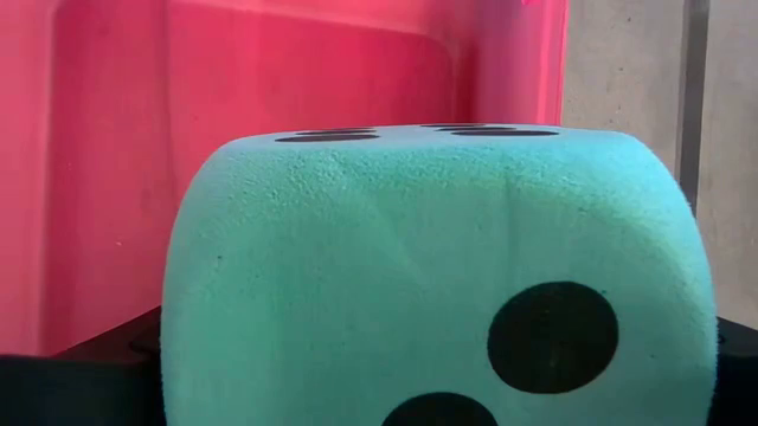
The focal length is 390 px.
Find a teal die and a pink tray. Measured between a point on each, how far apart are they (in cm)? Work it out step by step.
Teal die: pixel (435, 273), depth ≈ 5.1 cm
Pink tray: pixel (143, 81), depth ≈ 15.6 cm
Gap in the image plane ≈ 11.9 cm
Depth gap = 15.6 − 5.1 = 10.5 cm
Total distance = √(gap in the image plane² + depth gap²) = √(11.9² + 10.5²) = 15.9 cm
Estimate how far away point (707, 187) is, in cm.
124.7
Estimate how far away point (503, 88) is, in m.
0.157
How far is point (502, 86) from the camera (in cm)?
15.7
